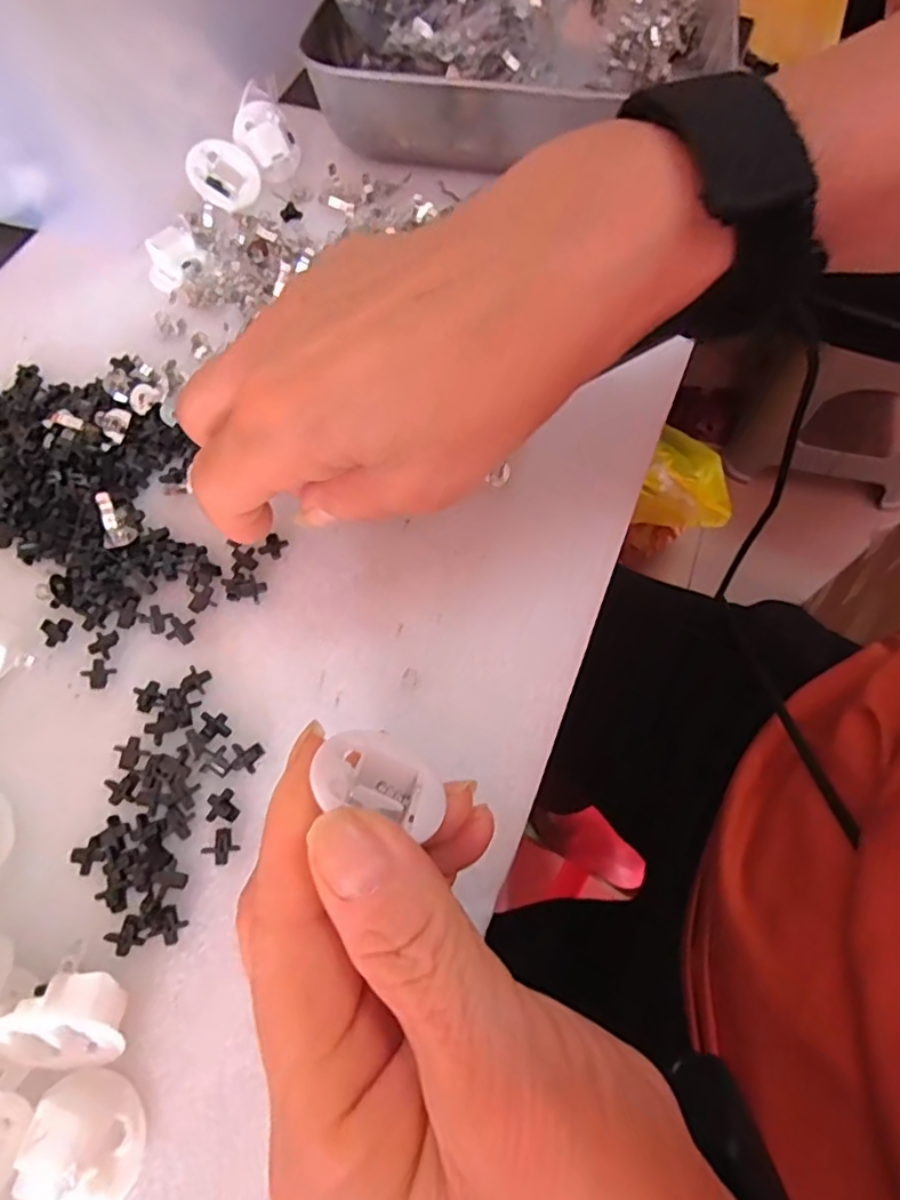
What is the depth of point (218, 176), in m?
0.302
